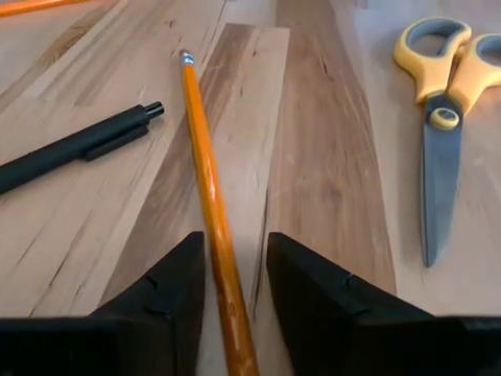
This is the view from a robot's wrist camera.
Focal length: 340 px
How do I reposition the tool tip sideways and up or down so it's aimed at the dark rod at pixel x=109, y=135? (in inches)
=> 1.9 inches left; 1.2 inches up
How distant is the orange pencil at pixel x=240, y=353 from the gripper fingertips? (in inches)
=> 1.3 inches
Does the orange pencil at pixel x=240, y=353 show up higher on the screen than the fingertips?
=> no
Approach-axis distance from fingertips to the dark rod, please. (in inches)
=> 1.3 inches
